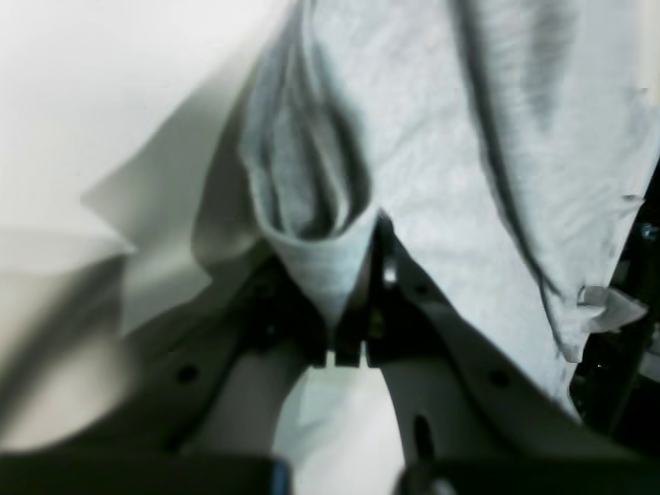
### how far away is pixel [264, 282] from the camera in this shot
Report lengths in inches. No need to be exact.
4 in

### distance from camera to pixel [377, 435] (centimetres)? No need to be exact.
19 cm

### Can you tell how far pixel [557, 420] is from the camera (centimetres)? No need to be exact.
6 cm

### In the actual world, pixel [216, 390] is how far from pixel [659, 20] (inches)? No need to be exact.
21 in

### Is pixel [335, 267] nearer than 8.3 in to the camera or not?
yep

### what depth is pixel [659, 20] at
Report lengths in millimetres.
369 mm

